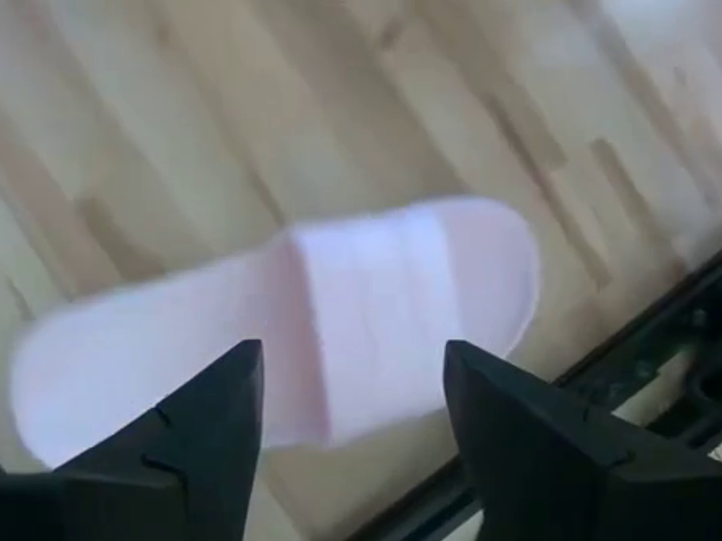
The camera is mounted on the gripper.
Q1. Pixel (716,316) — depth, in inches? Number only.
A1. 11.1

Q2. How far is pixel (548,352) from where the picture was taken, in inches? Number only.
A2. 11.4

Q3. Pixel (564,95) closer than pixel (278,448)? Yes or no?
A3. No

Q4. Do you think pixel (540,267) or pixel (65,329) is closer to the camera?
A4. pixel (65,329)

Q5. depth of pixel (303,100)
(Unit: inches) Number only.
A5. 10.5

